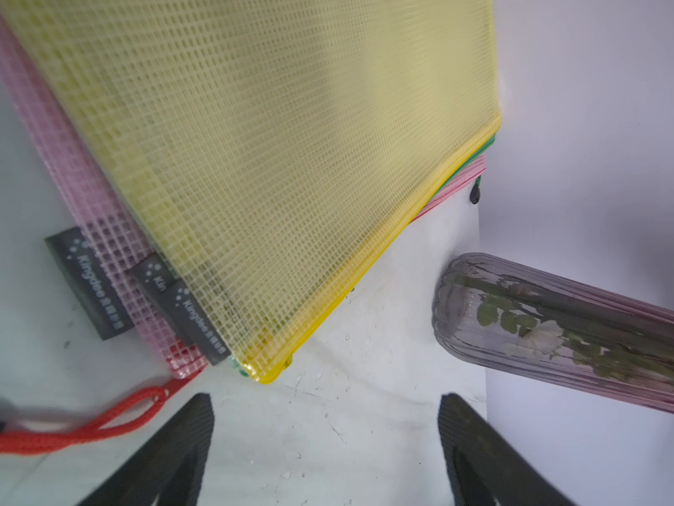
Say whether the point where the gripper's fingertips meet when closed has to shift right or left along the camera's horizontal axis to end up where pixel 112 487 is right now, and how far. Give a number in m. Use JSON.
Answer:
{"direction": "left", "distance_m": 0.046}

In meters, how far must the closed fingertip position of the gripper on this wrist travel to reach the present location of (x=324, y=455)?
0.123

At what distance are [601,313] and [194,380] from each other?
0.929 ft

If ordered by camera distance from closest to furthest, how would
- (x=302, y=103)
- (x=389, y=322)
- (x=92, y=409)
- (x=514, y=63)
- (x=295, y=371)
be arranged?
(x=92, y=409) < (x=302, y=103) < (x=295, y=371) < (x=389, y=322) < (x=514, y=63)

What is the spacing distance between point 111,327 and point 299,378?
0.100m

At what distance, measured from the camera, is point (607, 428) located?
16.27 inches

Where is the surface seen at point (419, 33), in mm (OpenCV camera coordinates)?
(56, -138, 190)

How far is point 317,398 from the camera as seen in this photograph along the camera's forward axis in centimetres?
17.9

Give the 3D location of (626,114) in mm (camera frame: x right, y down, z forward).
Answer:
(249, -112, 245)

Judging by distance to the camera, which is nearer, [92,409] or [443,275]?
[92,409]

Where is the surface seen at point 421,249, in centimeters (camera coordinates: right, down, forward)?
(7.4, -0.3, 25.0)

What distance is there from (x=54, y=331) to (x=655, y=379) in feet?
1.099

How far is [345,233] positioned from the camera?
0.159m

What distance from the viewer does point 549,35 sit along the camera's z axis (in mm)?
250

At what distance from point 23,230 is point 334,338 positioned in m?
0.148

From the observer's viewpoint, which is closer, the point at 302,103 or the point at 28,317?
the point at 28,317

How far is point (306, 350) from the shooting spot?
0.545 ft

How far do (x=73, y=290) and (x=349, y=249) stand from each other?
0.117m

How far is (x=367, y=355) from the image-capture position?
212 mm

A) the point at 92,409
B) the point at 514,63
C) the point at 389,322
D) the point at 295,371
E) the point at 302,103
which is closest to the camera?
the point at 92,409

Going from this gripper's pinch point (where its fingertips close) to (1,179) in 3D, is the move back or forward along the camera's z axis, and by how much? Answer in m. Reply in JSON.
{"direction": "back", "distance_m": 0.021}

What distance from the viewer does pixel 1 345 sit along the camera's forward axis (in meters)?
0.080

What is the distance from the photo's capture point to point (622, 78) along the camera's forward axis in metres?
0.237

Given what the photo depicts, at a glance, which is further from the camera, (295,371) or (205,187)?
(295,371)

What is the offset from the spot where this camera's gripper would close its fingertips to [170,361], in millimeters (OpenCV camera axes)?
(-62, -10, 12)

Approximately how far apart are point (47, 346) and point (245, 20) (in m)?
0.128

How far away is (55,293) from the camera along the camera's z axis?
0.086 m
